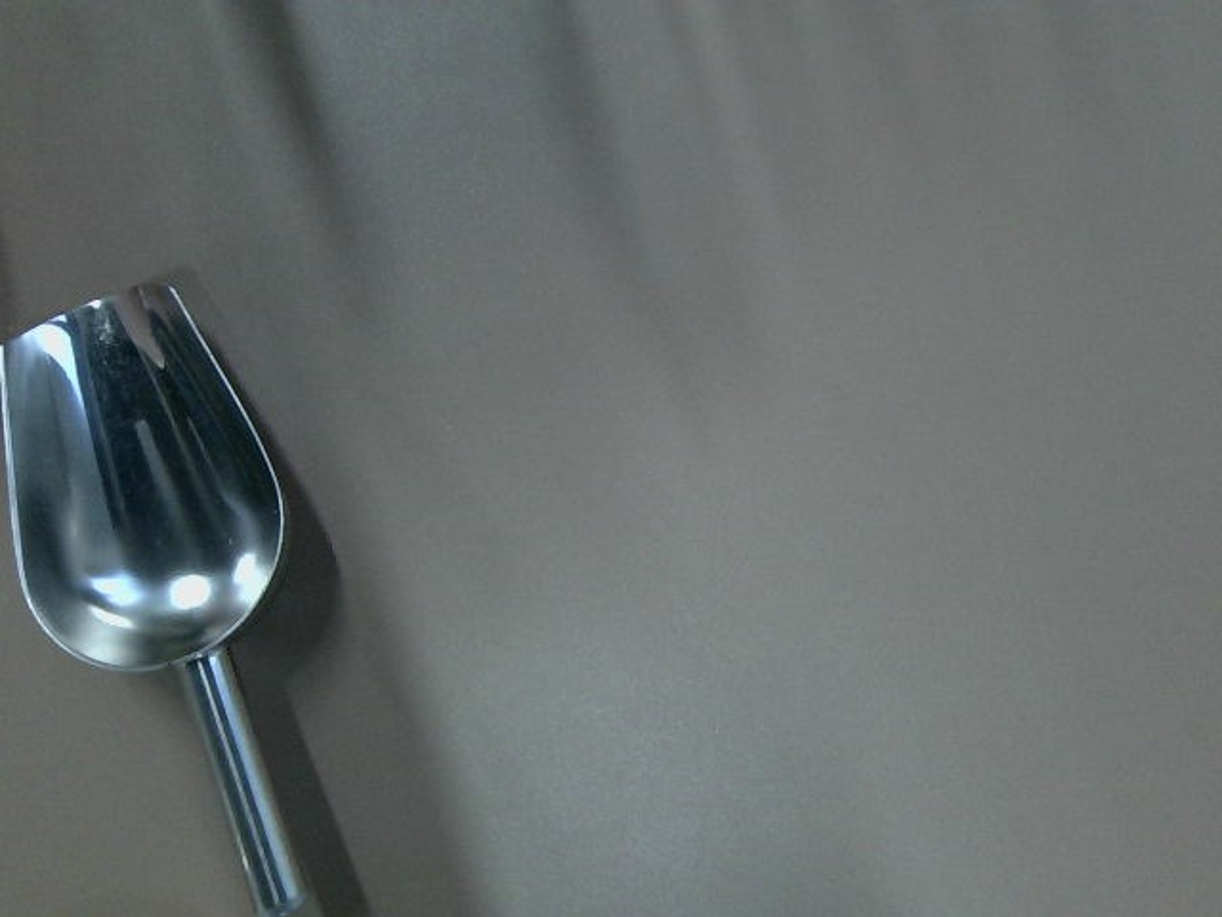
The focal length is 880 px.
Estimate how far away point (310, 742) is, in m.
0.367
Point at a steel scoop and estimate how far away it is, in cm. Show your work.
Pixel: (142, 497)
Edge pixels: (35, 617), (267, 595)
Size in pixels = sqrt((267 - 35)^2 + (617 - 595)^2) = 233 px
Actual size ≈ 8.3 cm
Depth = focal length * actual size / size in pixels = 880 * 8.3 / 233 = 31.3 cm
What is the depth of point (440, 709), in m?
0.370
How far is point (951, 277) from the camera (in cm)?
37.5
